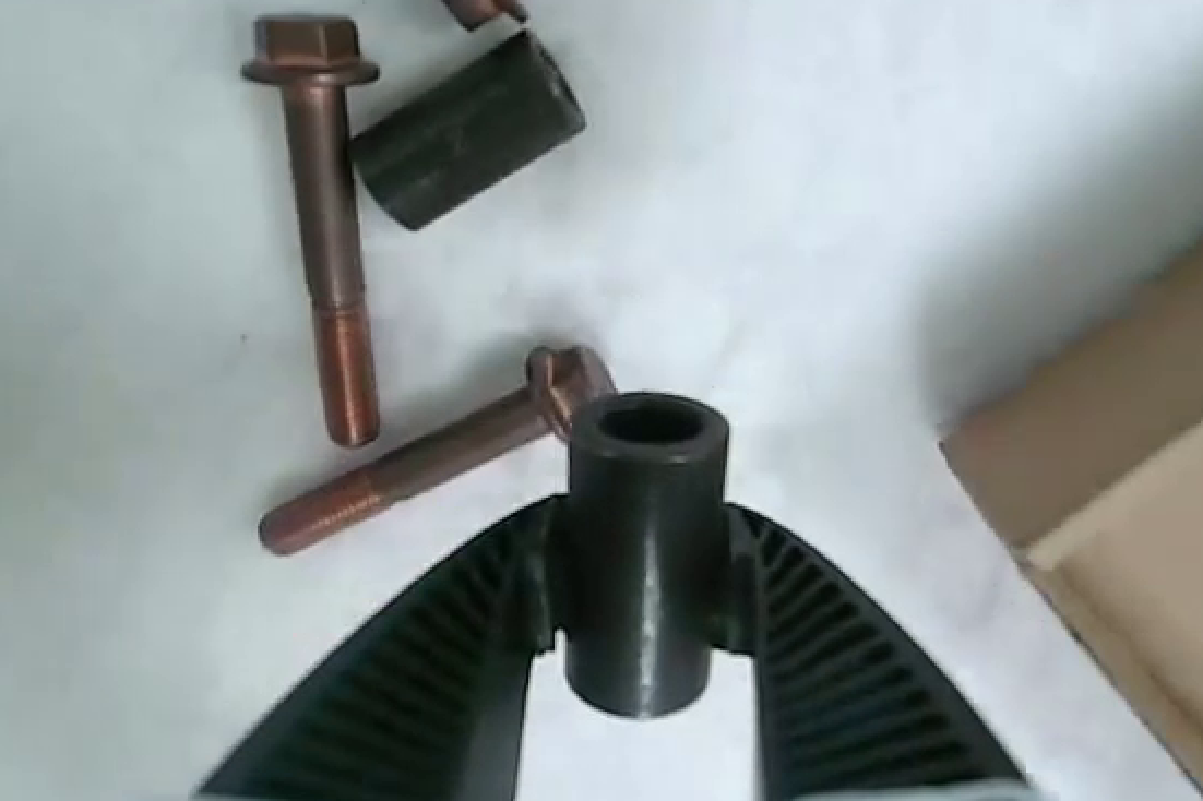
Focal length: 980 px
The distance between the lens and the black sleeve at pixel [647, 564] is 11.6 cm.
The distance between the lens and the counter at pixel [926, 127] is 16.1 cm.
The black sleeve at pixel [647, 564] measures 2.4 cm across.
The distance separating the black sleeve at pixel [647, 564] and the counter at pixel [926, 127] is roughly 9.0 cm.
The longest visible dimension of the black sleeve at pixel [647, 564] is 4.1 cm.
